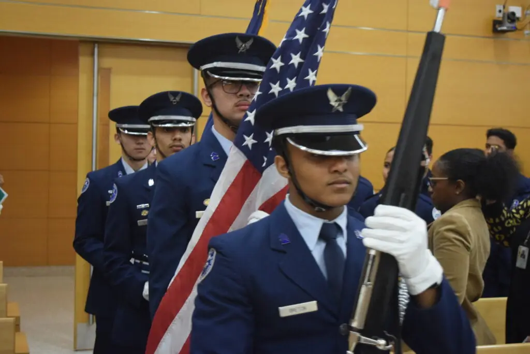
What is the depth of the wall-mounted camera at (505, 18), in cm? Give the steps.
Edges: (493, 19), (520, 19)
Real span ≈ 24.8 cm
Apparent span = 520 − 493 = 27 px
Focal length ≈ 700 px
Distance = focal length × real span ÷ apparent span = 700 × 24.8 ÷ 27 = 643.0 cm
